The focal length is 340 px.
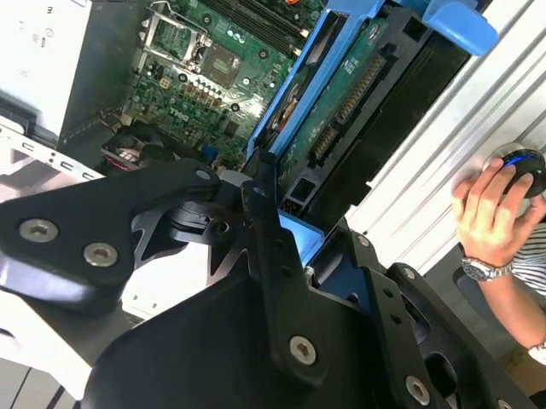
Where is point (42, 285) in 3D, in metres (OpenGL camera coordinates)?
(-0.043, -0.016, -0.063)

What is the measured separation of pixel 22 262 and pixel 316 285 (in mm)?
95

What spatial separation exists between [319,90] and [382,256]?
1.563 ft

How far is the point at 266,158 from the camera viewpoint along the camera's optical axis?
15.6 centimetres

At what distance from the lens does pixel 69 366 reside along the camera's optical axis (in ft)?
0.20

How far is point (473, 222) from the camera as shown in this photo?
0.47 m

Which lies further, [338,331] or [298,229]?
[298,229]

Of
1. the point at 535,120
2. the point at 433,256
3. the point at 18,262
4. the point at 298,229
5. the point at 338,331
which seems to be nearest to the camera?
the point at 18,262

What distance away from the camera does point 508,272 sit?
0.52m

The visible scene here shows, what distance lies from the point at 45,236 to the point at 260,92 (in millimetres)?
390

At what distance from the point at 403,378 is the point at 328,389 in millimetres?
17

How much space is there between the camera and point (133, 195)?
8.9 centimetres

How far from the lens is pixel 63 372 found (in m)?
0.06

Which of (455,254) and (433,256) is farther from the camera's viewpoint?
(455,254)

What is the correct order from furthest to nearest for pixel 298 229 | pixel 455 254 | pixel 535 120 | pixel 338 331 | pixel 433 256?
pixel 455 254 > pixel 433 256 > pixel 535 120 > pixel 298 229 > pixel 338 331

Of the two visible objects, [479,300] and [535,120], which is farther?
[479,300]

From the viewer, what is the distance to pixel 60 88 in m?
0.30

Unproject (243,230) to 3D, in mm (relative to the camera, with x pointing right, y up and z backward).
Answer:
(-9, -9, -104)

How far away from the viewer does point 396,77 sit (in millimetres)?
108

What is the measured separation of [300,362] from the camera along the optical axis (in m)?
0.06

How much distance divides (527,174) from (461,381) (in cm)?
43.8

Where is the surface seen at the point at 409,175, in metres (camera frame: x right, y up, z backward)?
(0.200, 0.038, -0.491)

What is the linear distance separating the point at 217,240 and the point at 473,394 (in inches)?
3.23
